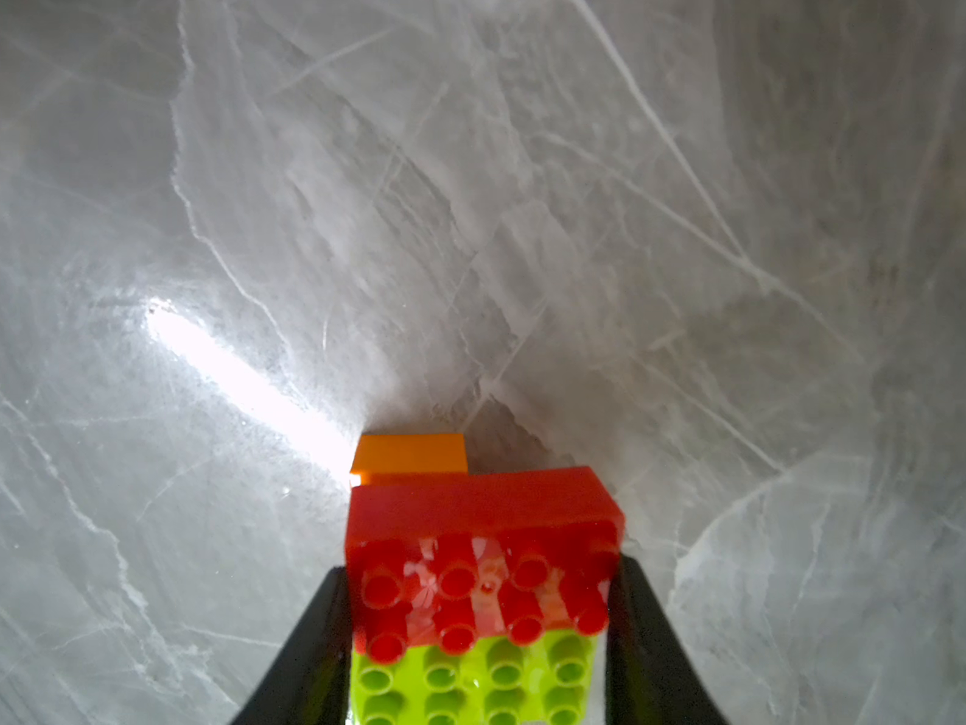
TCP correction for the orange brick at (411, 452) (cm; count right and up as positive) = [-1.1, 1.2]
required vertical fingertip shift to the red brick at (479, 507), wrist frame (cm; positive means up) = 1.6
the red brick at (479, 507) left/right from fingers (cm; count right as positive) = 0.7
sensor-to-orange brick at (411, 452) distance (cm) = 11.8
